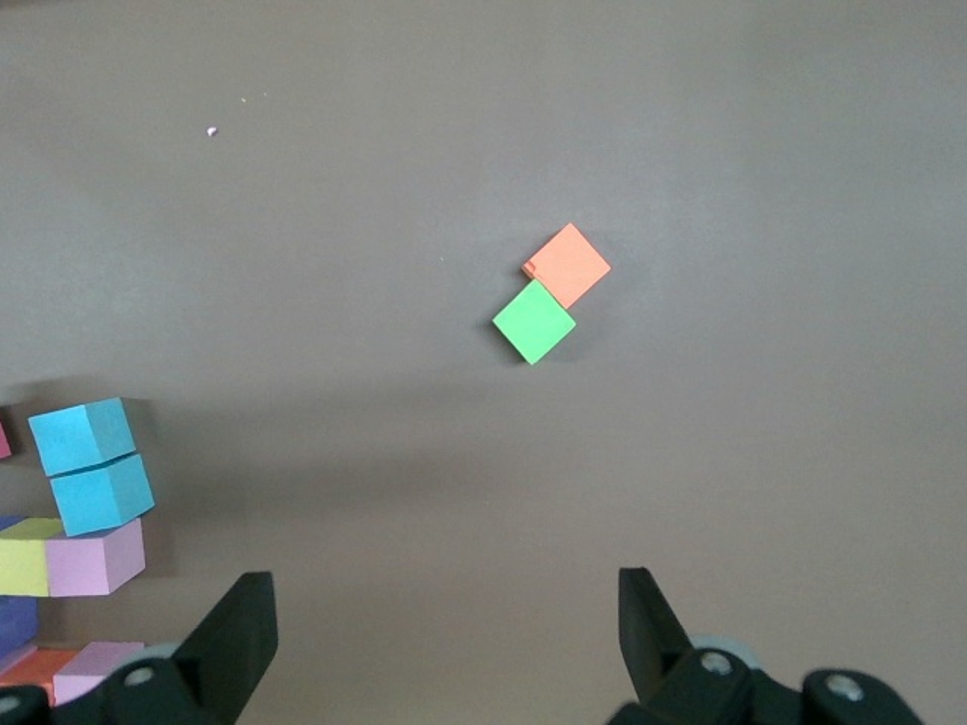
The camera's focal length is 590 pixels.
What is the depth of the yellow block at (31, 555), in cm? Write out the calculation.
Real span ≈ 8.2 cm
Edges: (31, 518), (31, 595)
Apparent span = 595 - 518 = 77 px
Distance = focal length * real span / apparent span = 590 * 8.2 / 77 = 62.8 cm
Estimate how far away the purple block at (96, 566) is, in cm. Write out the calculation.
Real span ≈ 6.3 cm
Edges: (90, 534), (102, 593)
Apparent span = sqrt((102 - 90)^2 + (593 - 534)^2) = 60 px
Distance = focal length * real span / apparent span = 590 * 6.3 / 60 = 62.0 cm
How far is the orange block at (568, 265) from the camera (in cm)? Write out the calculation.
Real span ≈ 5.7 cm
Edges: (546, 286), (590, 245)
Apparent span = sqrt((590 - 546)^2 + (286 - 245)^2) = 60 px
Distance = focal length * real span / apparent span = 590 * 5.7 / 60 = 56.0 cm
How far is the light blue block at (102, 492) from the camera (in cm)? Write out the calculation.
Real span ≈ 6.1 cm
Edges: (95, 468), (113, 526)
Apparent span = sqrt((113 - 95)^2 + (526 - 468)^2) = 61 px
Distance = focal length * real span / apparent span = 590 * 6.1 / 61 = 59.0 cm
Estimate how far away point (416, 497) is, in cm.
64.2
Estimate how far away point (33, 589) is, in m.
0.59
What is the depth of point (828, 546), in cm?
64.6
